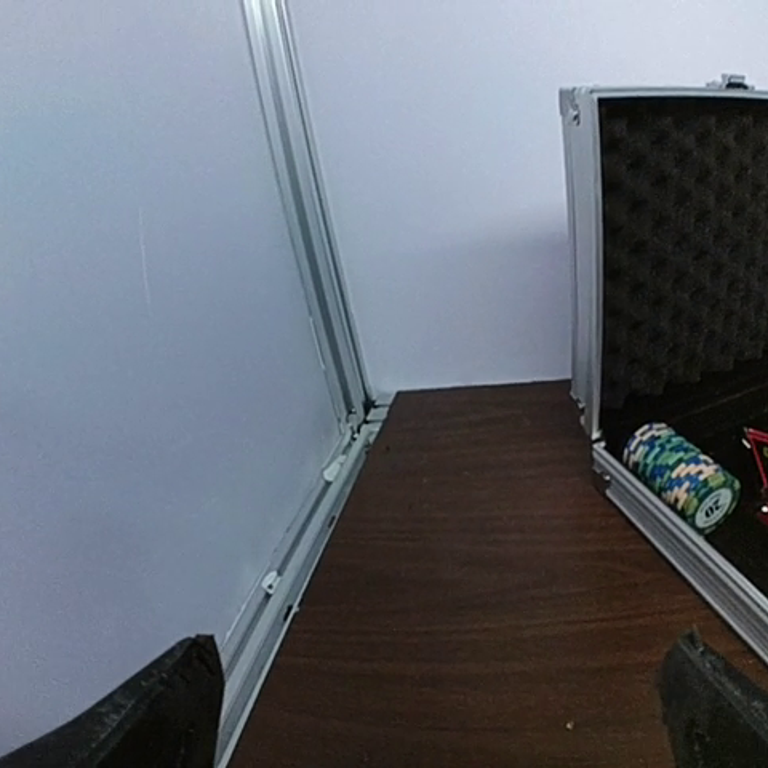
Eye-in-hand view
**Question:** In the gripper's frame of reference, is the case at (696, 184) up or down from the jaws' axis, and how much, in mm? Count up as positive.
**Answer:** 86

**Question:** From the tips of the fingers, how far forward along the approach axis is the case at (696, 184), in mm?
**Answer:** 236

